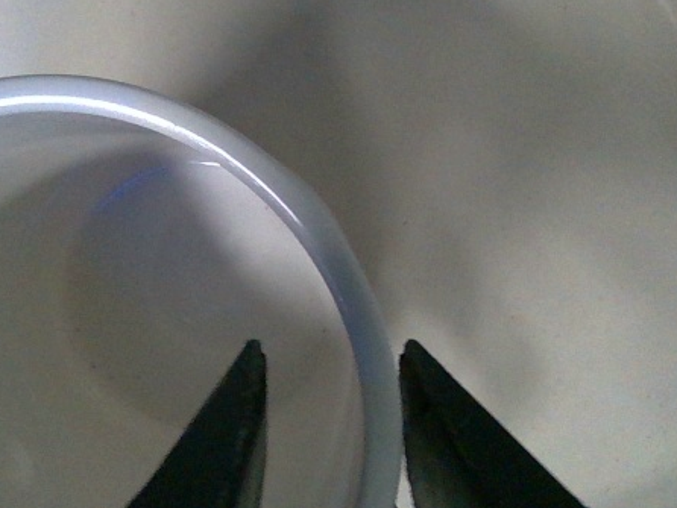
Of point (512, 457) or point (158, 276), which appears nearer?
point (512, 457)

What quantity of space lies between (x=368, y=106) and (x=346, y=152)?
1.3 cm

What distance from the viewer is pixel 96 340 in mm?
161

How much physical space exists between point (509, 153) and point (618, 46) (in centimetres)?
4.0

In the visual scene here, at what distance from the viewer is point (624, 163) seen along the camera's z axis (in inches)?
6.48

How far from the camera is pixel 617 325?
0.168 metres

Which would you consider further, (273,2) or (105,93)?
(273,2)

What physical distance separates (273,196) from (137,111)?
0.84 inches

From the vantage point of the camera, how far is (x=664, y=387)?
0.556 feet

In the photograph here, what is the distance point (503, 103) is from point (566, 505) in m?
0.117

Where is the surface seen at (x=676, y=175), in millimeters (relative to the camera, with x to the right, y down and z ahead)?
(88, -21, 165)

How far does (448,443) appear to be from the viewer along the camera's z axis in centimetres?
7.8

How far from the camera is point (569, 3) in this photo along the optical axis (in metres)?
0.161

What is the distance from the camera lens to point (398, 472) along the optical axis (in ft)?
0.270

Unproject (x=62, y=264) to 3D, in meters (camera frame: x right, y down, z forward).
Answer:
(-0.074, 0.003, 0.156)

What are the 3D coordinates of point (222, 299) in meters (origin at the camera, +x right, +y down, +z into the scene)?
(-0.032, 0.012, 0.164)

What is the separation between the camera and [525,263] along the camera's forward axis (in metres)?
0.166

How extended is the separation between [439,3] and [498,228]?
0.062 meters

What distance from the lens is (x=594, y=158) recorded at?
16.4 centimetres

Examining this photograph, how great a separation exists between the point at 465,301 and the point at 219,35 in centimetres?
9.8

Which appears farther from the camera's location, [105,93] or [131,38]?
[131,38]
